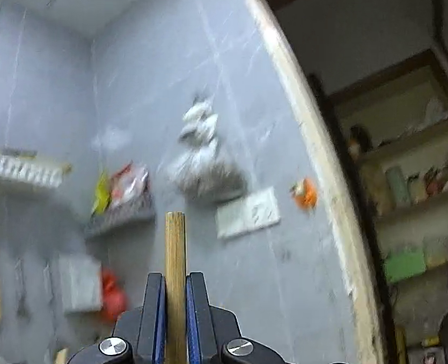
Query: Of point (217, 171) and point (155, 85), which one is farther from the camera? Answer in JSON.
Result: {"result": "point (155, 85)"}
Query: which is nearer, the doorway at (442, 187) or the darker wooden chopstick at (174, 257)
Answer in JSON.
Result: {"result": "darker wooden chopstick"}
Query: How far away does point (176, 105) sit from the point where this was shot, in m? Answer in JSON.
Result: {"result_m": 1.038}
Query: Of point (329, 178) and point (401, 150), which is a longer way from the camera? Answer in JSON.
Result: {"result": "point (401, 150)"}
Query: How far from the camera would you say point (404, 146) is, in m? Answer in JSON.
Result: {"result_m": 1.831}
